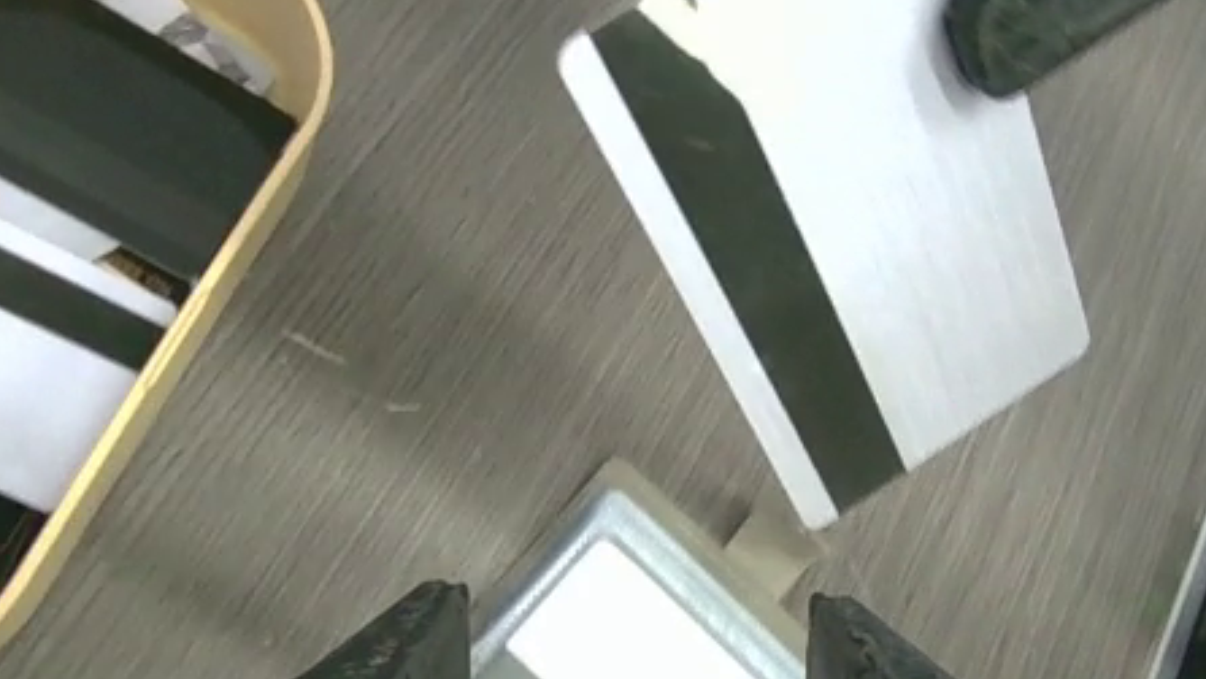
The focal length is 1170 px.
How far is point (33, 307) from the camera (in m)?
0.25
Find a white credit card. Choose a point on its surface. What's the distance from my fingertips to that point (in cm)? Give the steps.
Where the fingertips would meet: pixel (634, 615), depth ≈ 14.9 cm
White credit card: pixel (834, 177), depth ≈ 14.8 cm
Forward = object depth − fingertip depth = 14.8 − 14.9 = -0.1 cm
Right of the fingertips ≈ 2.5 cm
Down from the fingertips ≈ -5.6 cm
Straight-line distance = √(forward² + right² + down²) = √((-0.1)² + 2.5² + (-5.6)²) = 6.1 cm
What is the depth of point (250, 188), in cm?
27.8
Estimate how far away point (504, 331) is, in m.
0.31
